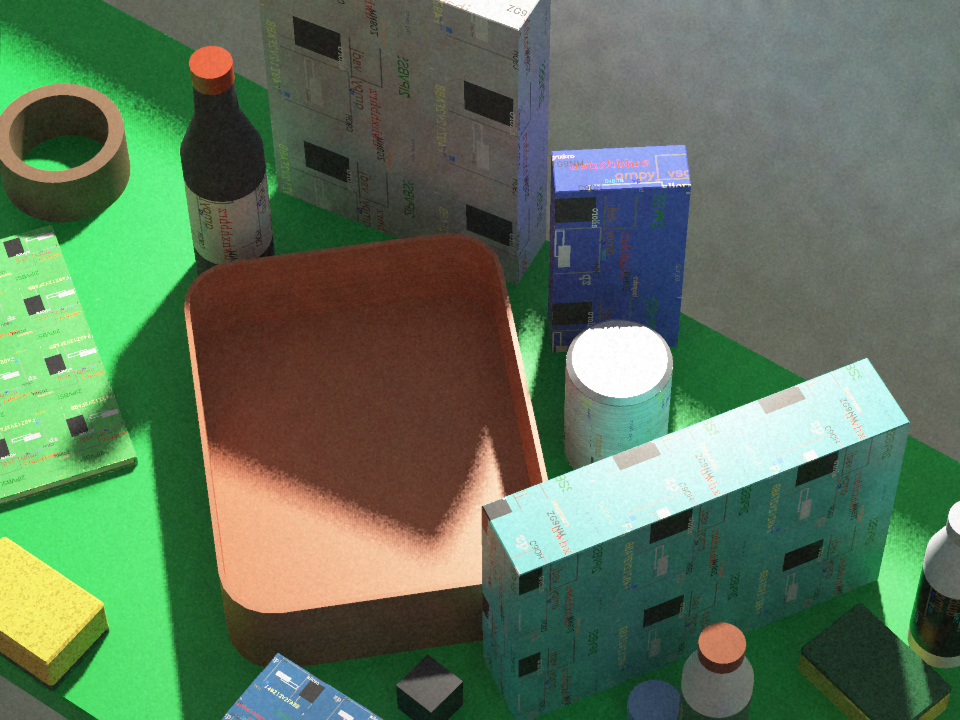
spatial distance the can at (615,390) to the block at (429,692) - 24 centimetres
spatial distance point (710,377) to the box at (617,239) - 15 centimetres
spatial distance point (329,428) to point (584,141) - 47 centimetres
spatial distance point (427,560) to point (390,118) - 32 centimetres
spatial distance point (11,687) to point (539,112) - 111 centimetres
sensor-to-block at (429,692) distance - 189 centimetres
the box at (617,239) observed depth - 198 centimetres
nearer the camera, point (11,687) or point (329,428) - point (329,428)
